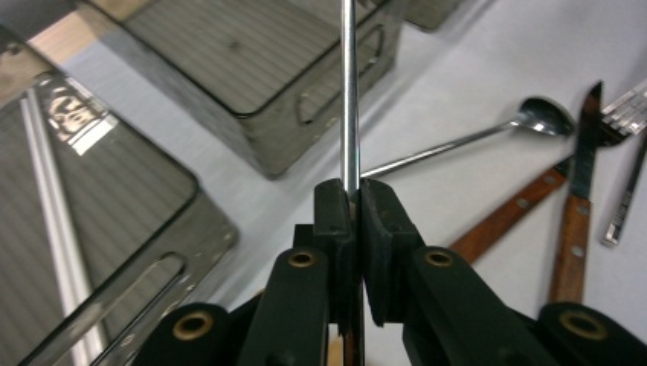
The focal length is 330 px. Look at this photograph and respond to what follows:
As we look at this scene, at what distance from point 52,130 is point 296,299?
12.25 inches

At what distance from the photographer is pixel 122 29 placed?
21.2 cm

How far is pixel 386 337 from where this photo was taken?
0.189 meters

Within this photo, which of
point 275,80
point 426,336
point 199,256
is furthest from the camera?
point 275,80

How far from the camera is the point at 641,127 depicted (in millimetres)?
235

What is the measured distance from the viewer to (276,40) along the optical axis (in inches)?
11.79

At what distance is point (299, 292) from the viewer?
0.061 metres

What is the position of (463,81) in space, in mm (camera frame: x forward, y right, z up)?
(267, 113, 83)

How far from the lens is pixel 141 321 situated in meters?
0.175

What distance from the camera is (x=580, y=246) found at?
0.194 m

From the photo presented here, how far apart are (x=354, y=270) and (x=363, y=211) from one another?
0.059 ft

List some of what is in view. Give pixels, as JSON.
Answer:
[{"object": "metal chopstick", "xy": [348, 92]}]

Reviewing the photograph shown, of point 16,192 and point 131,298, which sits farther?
point 16,192

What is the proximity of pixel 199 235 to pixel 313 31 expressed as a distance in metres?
0.217

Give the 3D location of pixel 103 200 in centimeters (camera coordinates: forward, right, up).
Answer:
(23.9, -16.0, -1.2)

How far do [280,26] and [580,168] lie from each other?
0.875 ft

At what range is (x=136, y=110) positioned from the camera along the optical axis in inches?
10.90

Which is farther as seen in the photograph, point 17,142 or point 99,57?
point 99,57
